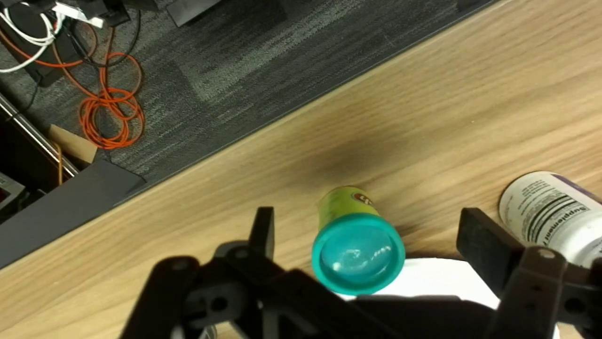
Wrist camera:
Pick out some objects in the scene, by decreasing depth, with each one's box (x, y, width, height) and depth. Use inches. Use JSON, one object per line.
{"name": "brown cardboard piece", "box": [48, 125, 49, 38], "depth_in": 52.4}
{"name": "orange cable", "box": [62, 28, 83, 122], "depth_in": 50.0}
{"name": "white cable", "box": [0, 8, 65, 65], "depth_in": 46.6}
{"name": "white supplement bottle", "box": [499, 171, 103, 97], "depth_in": 7.6}

